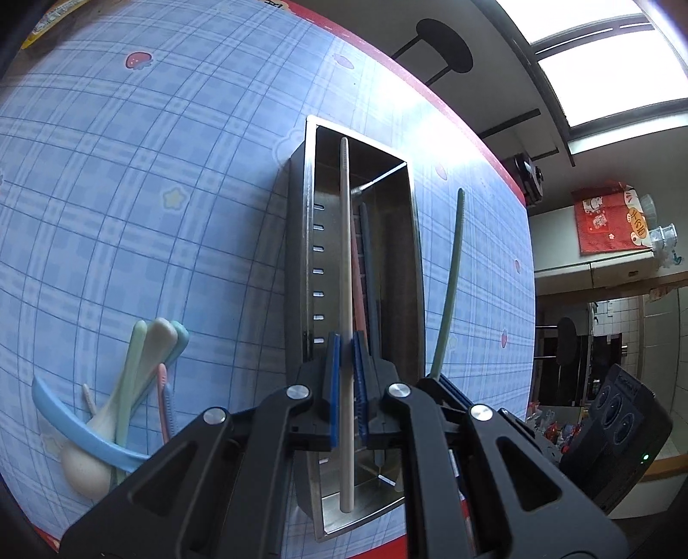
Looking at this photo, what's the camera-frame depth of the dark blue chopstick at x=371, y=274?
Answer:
0.208 m
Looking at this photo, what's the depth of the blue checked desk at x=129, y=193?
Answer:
0.116 m
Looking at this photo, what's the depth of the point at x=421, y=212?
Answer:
0.265 m
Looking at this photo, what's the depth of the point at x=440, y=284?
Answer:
0.268 m
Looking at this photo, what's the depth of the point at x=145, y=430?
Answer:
0.103 m
